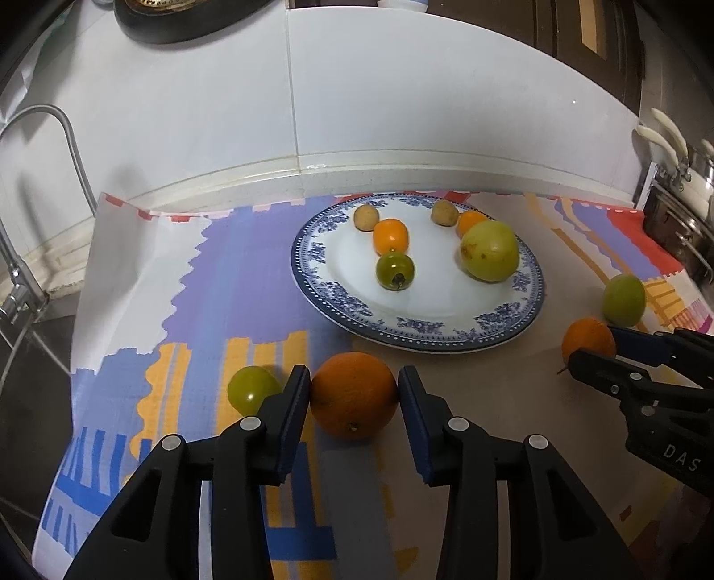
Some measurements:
1. To make the dark green tomato at x=395, y=271 as far from the camera as the small green fruit at x=252, y=389, which way would the dark green tomato at x=395, y=271 need to move, toward the camera or away from the camera? Return JSON.
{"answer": "toward the camera"}
2. To get the bright patterned cloth at x=232, y=267 centred in the shot as soon as possible, should the camera turn right or left? Return JSON.
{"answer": "left"}
3. Which half of the photo should I crop off to remove the part of the bright patterned cloth at x=232, y=267, right or left? Return JSON.
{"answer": "left"}
